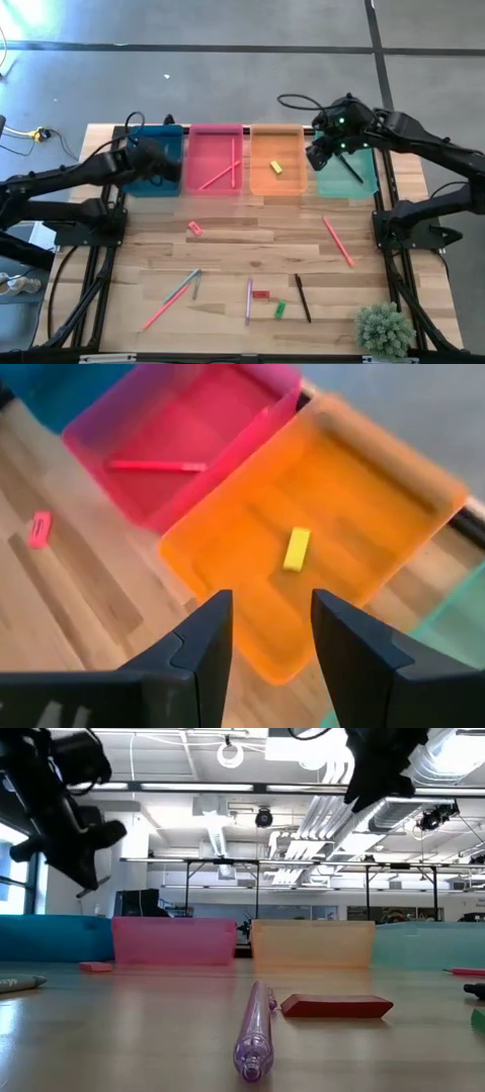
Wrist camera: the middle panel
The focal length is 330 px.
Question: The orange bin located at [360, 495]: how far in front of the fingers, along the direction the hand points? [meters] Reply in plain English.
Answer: The gripper's remaining advance to be level with the orange bin located at [360, 495] is 0.283 m.

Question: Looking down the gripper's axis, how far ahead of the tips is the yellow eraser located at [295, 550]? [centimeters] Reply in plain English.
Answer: Projected onto the approach axis, the distance from the fingertips to the yellow eraser located at [295, 550] comes to 24.8 cm.

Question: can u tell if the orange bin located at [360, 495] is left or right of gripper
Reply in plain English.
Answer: The side of the gripper that the orange bin located at [360, 495] is on is the right.

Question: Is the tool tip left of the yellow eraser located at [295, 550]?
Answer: Yes

